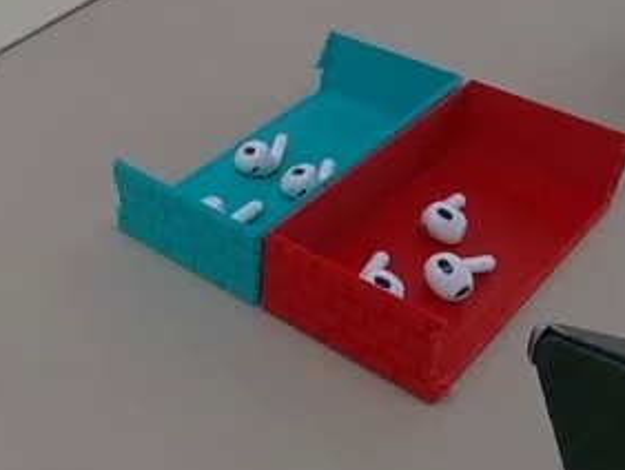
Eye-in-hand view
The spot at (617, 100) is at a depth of 46.9 centimetres.
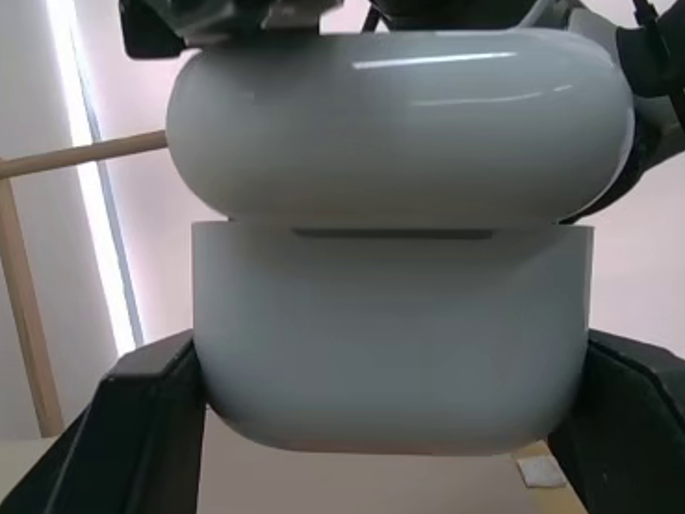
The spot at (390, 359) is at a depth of 8.7 centimetres.
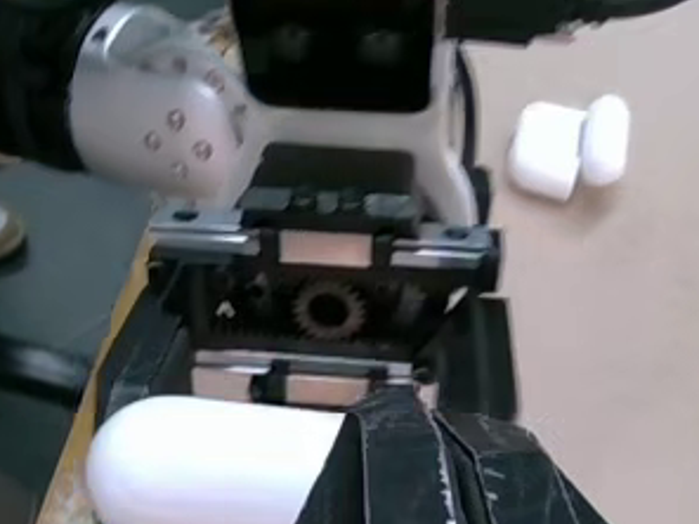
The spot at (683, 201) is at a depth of 45.3 centimetres.
